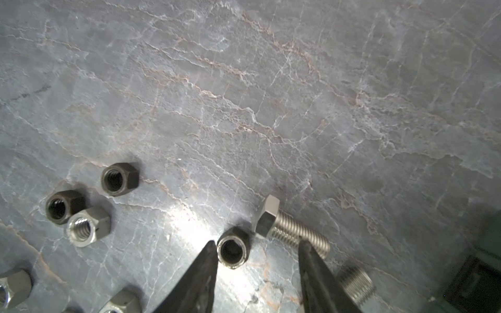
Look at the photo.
[request] Which image half, left or right, should the arm drop a lid in so it shares a side with the silver nut at (86,227)?
[reply] left
[request] In the camera's view, which way would the silver nut at (86,227) need to slide to line up with the dark nut at (233,250): left or right?
[reply] right
